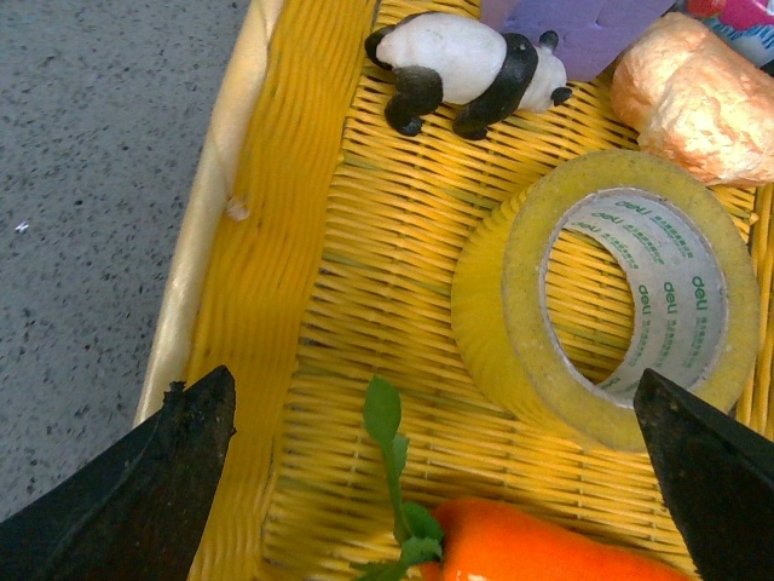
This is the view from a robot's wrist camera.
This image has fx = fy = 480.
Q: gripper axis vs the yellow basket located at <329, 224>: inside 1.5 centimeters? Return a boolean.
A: false
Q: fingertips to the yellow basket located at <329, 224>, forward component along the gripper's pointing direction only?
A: about 112 millimeters
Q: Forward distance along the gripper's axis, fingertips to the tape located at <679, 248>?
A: about 101 millimeters
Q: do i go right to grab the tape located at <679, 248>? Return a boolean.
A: true
